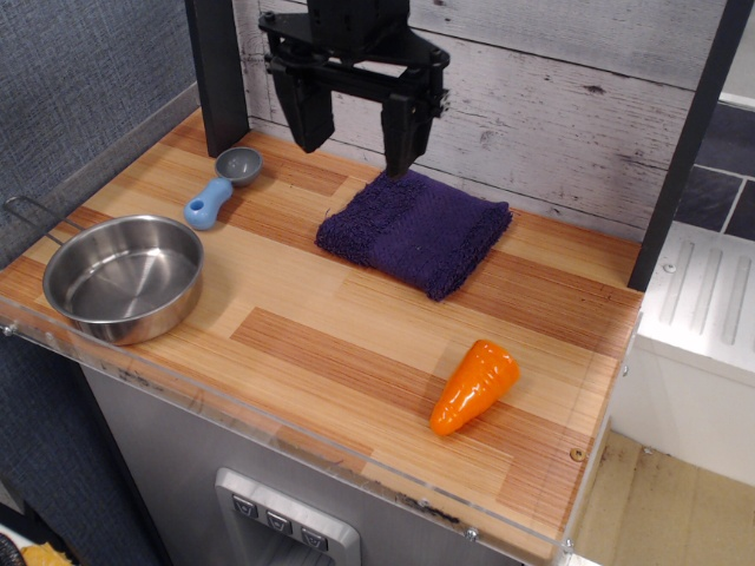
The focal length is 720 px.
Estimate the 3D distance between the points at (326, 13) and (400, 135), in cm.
6.4
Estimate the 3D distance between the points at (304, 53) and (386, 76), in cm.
4.7
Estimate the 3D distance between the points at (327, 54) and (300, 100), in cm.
3.8
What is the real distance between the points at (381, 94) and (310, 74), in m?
0.041
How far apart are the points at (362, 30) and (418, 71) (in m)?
0.032
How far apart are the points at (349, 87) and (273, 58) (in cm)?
4.6
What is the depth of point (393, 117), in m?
0.335
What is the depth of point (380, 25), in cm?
33.1
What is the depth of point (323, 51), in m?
0.333
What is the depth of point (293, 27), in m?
0.348
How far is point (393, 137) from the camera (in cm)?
34.4
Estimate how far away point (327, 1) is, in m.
0.315
